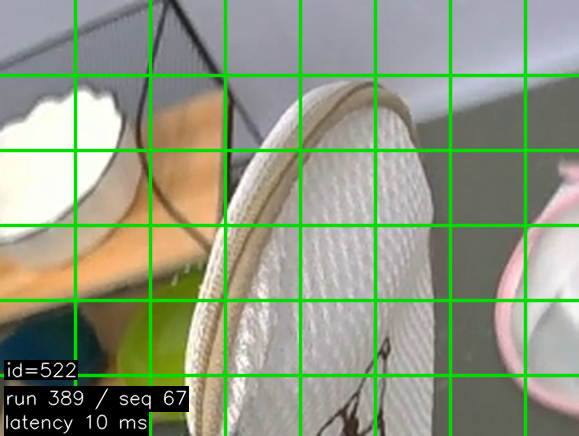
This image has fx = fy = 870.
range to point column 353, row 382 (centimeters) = 17
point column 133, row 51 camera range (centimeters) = 60
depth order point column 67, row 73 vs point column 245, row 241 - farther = point column 67, row 73
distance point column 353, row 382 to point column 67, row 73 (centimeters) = 49
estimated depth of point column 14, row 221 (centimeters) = 55
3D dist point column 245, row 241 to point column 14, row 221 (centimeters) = 44
